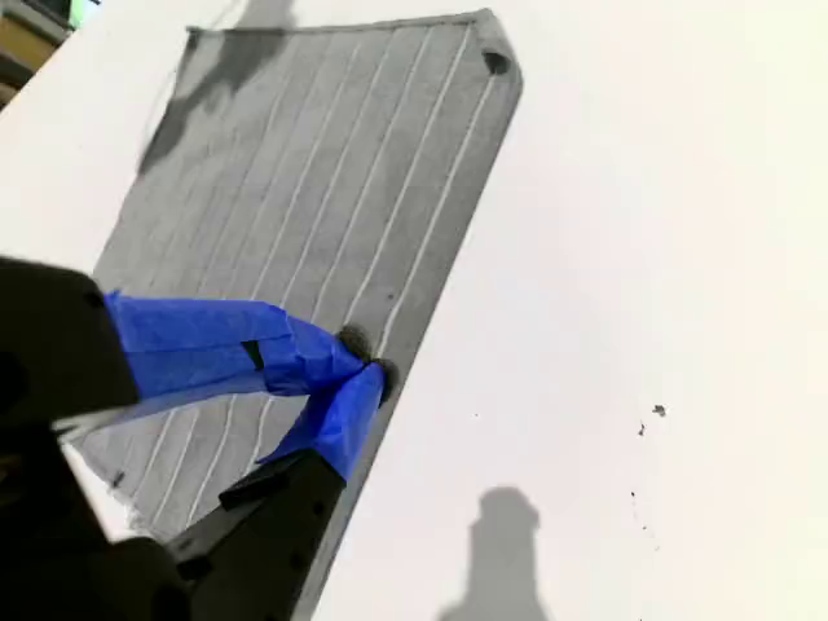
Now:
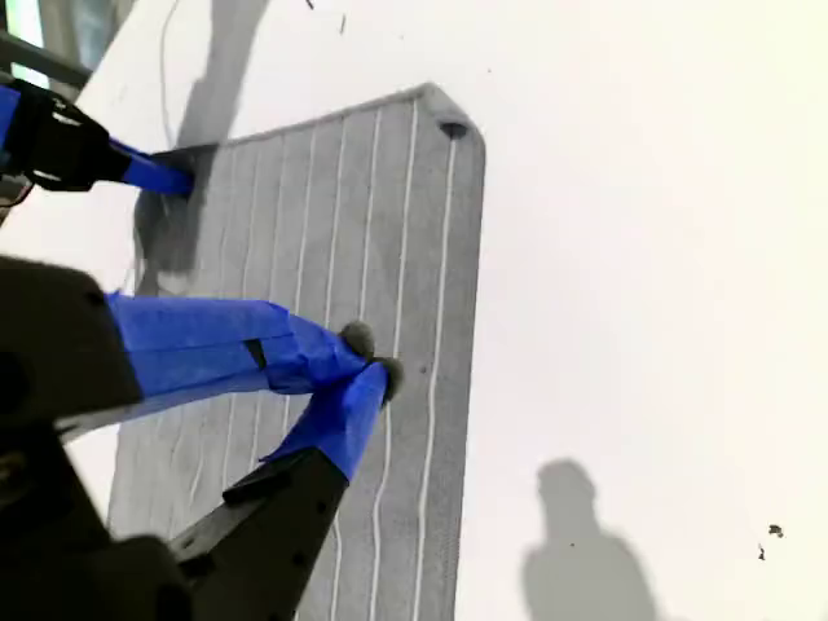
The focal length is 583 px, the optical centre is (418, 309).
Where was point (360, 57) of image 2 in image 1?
out of view
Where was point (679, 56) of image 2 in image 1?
out of view
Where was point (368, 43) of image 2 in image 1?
out of view
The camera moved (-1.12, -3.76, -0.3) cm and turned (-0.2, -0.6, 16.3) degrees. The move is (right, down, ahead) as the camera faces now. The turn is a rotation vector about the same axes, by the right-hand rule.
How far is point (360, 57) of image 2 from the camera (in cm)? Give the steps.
Match in image 1: out of view, so can't triangulate
Estimated depth ≈ 33.5 cm
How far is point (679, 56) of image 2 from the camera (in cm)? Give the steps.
Match in image 1: out of view, so can't triangulate
Estimated depth ≈ 21.6 cm
